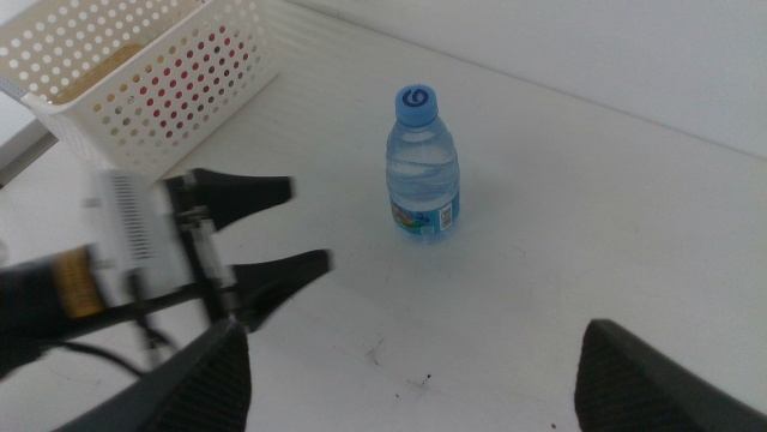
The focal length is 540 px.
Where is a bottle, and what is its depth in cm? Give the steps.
Location: (422, 169)
Opposite edges: (386, 161), (458, 161)
Span in the image = 458 - 386 = 72 px
Real span: about 6.1 cm
Distance = focal length * real span / span in the image = 540 * 6.1 / 72 = 45.8 cm
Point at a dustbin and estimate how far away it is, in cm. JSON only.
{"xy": [156, 72], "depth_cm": 53.1}
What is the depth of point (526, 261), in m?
0.506
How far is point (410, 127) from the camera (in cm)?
41.8
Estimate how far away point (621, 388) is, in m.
0.097
